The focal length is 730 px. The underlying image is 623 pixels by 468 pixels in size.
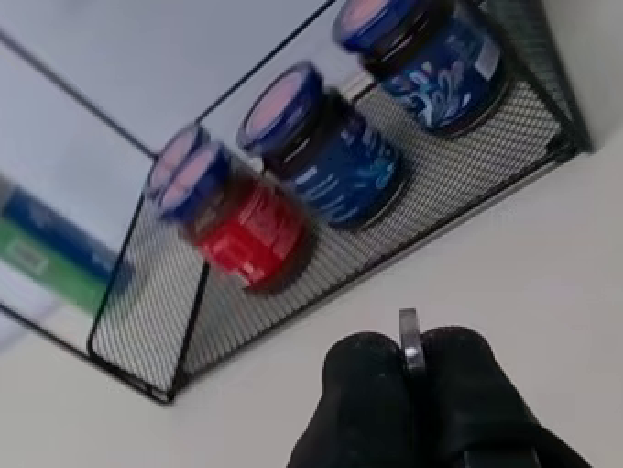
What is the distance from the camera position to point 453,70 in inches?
14.23

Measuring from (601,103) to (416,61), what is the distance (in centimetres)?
8.9

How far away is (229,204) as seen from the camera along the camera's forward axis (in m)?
0.402

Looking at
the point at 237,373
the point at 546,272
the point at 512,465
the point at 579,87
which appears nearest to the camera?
the point at 512,465

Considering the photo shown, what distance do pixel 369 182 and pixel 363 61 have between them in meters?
0.061

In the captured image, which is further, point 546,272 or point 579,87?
point 579,87

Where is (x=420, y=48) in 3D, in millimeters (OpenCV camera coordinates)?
(53, -88, 356)

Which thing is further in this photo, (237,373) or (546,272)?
(237,373)

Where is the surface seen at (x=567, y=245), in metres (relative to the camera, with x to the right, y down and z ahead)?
(0.102, 0.005, 0.284)

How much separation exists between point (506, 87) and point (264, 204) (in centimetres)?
14.4

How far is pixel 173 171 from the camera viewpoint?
445 mm

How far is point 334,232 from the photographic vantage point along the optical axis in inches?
16.69

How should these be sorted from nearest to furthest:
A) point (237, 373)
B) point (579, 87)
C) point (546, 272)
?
1. point (546, 272)
2. point (579, 87)
3. point (237, 373)

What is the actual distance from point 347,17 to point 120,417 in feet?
0.985

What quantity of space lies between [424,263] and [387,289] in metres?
0.023

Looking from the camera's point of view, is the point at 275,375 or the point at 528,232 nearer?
the point at 528,232

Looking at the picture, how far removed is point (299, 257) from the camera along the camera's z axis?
0.420 m

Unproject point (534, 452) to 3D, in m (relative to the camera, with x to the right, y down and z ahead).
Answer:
(0.021, 0.020, 0.065)

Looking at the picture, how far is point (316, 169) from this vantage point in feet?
1.236

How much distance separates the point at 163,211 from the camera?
409 mm

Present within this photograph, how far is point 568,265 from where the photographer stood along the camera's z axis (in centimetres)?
27.6

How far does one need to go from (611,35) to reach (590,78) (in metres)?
0.025

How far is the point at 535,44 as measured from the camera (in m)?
0.372
